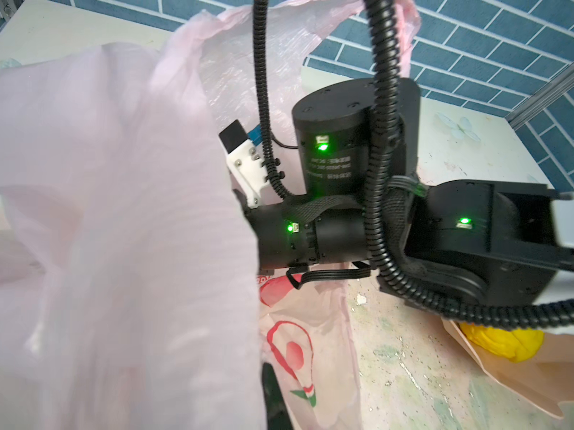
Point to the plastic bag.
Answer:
[110,223]

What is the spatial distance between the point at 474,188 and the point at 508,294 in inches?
2.33

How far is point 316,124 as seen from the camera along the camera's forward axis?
132 millimetres

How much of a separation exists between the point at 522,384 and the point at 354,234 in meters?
0.304

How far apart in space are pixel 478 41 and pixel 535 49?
15.9cm

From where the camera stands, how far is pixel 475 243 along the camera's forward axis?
13.2cm

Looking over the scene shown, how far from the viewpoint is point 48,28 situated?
368mm

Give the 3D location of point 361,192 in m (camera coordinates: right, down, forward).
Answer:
(0.043, -0.011, 0.151)

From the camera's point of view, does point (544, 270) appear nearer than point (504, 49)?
Yes

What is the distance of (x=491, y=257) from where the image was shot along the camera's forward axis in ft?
0.411

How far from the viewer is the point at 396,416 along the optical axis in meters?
0.262

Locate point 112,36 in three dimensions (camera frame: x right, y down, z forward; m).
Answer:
(-0.300, -0.285, 0.404)

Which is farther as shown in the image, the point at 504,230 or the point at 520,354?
the point at 520,354

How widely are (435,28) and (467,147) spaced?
248 mm

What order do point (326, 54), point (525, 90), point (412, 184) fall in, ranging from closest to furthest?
point (412, 184), point (326, 54), point (525, 90)

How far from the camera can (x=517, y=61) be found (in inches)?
27.24

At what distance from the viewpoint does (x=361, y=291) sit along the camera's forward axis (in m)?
0.323

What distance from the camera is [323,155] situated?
5.54 inches
